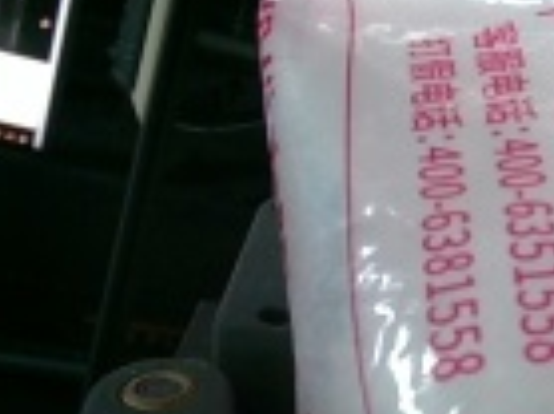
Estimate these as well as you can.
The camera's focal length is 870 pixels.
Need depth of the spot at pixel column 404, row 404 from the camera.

Maybe 2.7 in.

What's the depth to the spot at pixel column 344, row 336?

Its depth is about 3.0 in.

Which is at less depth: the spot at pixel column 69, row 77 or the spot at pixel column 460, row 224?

The closer one is the spot at pixel column 460, row 224.

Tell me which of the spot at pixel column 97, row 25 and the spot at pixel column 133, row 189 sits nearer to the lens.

The spot at pixel column 133, row 189 is in front.

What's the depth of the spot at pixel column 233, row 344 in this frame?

About 3.6 in.

